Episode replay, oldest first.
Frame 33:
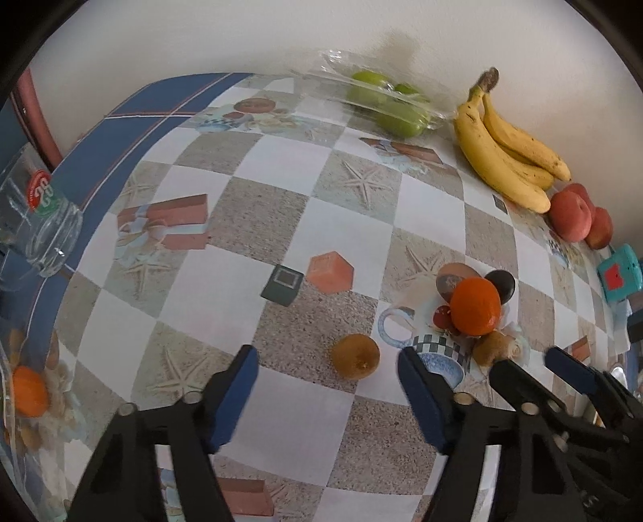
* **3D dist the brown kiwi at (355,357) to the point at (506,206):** 24.7 cm
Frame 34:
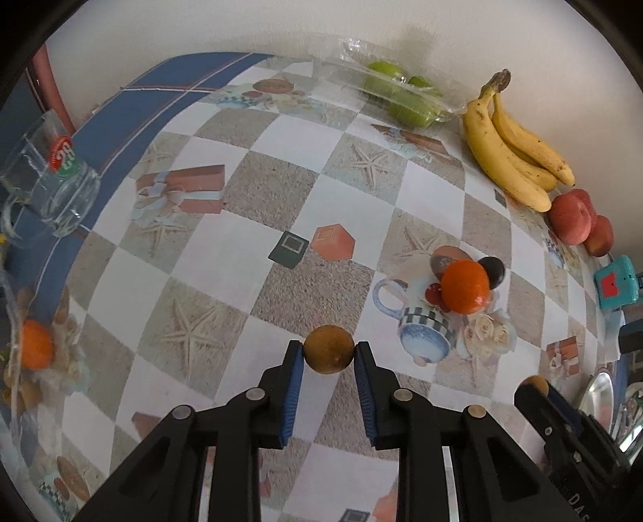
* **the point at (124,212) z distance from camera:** 15.8 cm
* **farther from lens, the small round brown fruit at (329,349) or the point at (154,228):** the point at (154,228)
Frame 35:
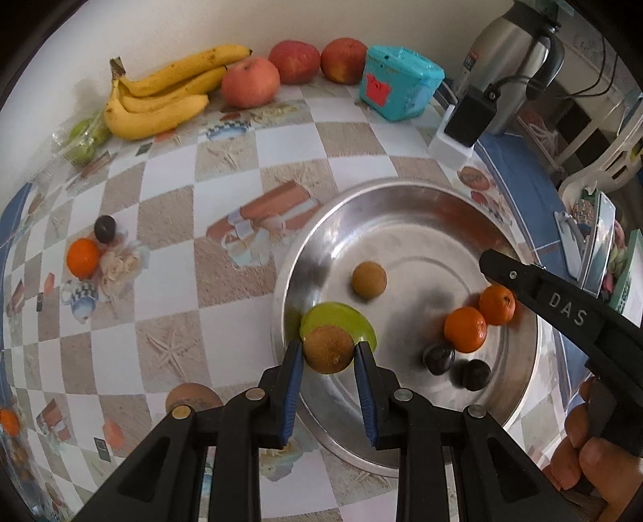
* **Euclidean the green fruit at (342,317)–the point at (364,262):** 4.9 cm
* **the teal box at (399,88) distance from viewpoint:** 20.6 cm
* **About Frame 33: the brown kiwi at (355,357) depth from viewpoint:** 12.2 cm
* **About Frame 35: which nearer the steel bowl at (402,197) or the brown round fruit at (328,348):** the brown round fruit
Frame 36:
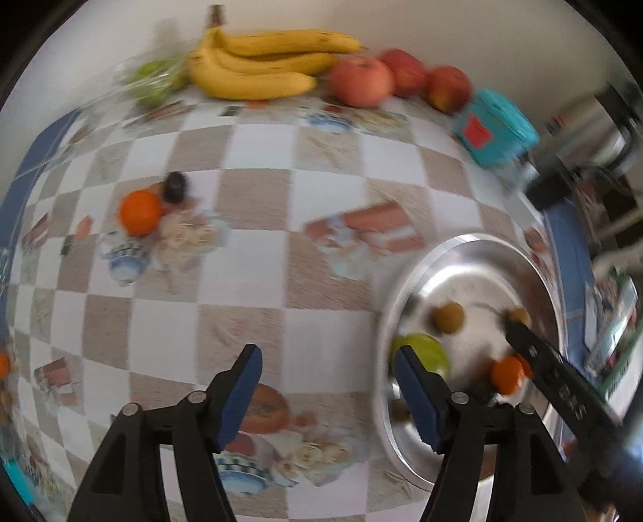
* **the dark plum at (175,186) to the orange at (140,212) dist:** 3.7 cm
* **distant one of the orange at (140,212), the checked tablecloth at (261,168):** the checked tablecloth
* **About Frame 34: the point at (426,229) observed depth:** 19.0 cm
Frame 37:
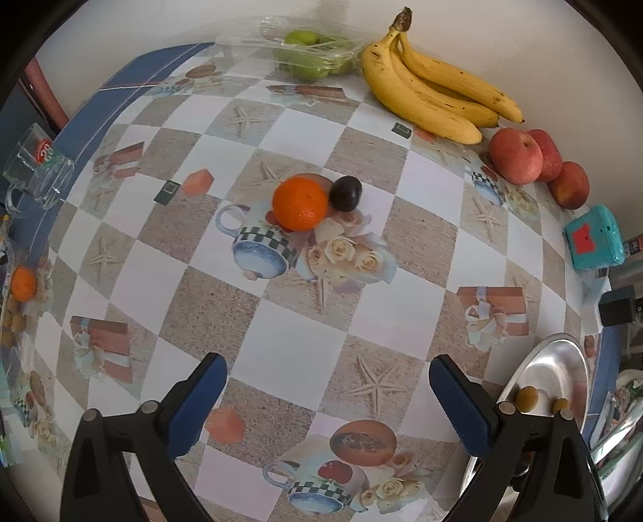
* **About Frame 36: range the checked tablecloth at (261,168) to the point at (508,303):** 28.1 cm
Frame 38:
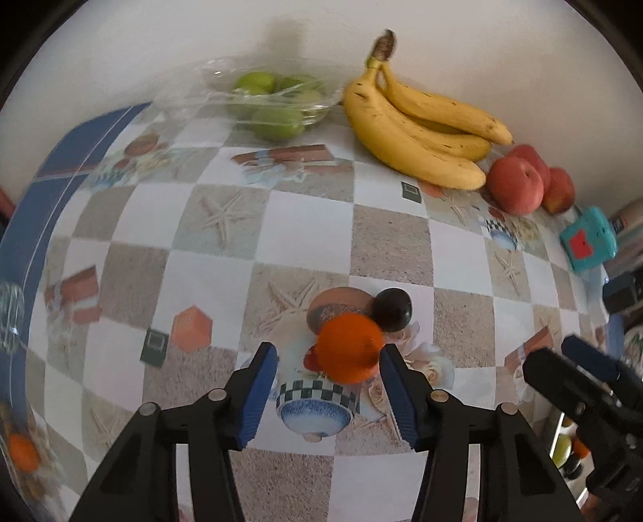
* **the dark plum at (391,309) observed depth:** 14.6 cm
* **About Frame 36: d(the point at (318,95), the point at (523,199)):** 28.3 cm
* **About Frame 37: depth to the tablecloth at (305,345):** 17.0 cm
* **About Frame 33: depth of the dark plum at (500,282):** 15.1 cm
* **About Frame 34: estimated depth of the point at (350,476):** 12.6 cm
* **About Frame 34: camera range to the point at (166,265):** 15.2 cm
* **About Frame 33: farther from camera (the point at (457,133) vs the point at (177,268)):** the point at (457,133)
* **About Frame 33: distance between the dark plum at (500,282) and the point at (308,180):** 16.9 cm
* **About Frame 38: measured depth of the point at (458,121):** 20.2 cm
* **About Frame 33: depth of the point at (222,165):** 18.1 cm
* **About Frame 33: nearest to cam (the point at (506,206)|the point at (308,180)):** the point at (308,180)
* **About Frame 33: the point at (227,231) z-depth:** 16.2 cm
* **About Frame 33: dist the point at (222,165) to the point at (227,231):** 7.0 cm
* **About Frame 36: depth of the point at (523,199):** 21.8 cm
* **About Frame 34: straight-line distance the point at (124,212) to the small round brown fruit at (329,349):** 20.7 cm
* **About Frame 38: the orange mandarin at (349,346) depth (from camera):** 12.5 cm
